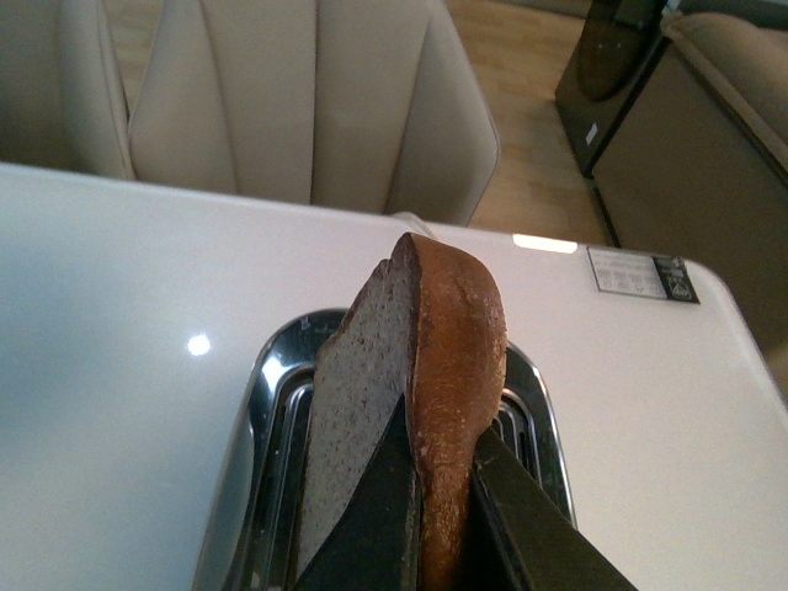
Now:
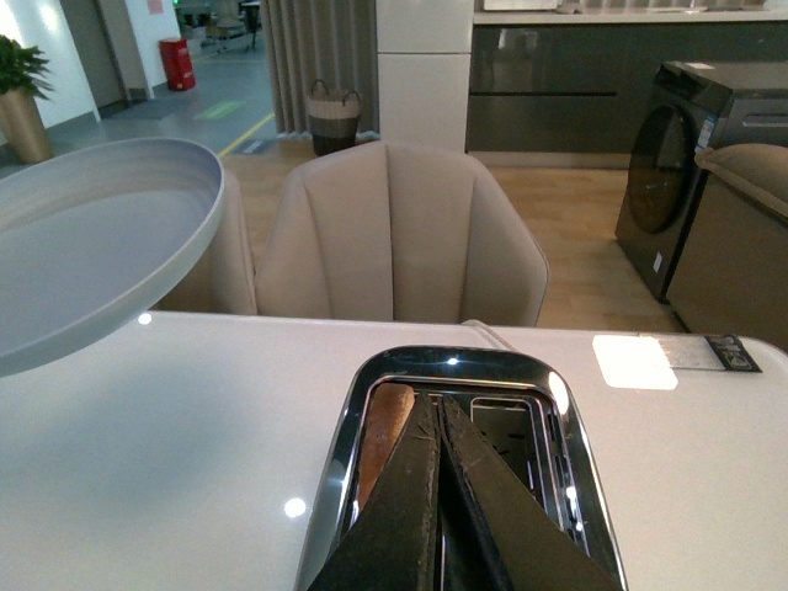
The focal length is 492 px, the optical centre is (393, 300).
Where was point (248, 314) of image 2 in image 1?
[118, 177]
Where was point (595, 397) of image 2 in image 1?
[535, 322]
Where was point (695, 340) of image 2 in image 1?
[641, 260]
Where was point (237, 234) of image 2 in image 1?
[96, 57]
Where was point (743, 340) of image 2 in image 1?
[687, 264]
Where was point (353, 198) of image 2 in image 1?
[268, 24]
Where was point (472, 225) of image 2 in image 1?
[418, 83]
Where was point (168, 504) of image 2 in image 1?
[6, 452]
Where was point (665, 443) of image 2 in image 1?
[600, 382]
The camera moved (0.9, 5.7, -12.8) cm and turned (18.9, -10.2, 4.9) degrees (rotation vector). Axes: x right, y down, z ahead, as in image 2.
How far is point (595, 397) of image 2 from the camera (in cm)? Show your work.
Match in image 1: (535, 322)
Lens distortion: small
Corrected for the turn = (535, 322) rotated by (-18.9, 10.2, -4.9) degrees = (661, 483)
Disparity in y = 483 - 397 = 86 px
Pixels from centre = 483 - 300 = 183 px
Depth = (focal length × move down - pixels from centre × move ahead) / disparity = (492 × 5.7 - 183 × (-12.8)) / 86 = (2804.4 - (-2342.4)) / 86 = 5146.8 / 86 = 59.8 cm
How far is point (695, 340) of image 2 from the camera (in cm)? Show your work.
Match in image 1: (641, 260)
Lens distortion: small
Corrected for the turn = (641, 260) rotated by (-18.9, 10.2, -4.9) degrees = (773, 402)
Disparity in x = 773 - 695 = 78 px
Pixels from centre = 773 - 393 = 380 px
Depth = (focal length × move right - pixels from centre × move ahead) / disparity = (492 × 0.9 - 380 × (-12.8)) / 78 = (442.8 - (-4864)) / 78 = 5306.8 / 78 = 68.0 cm
